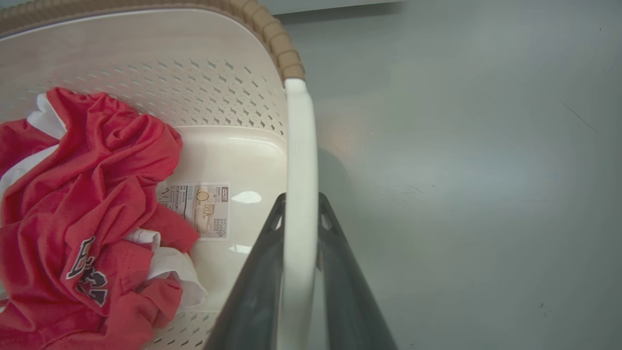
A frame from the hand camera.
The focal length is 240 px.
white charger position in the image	no white charger in this image
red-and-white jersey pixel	(97, 194)
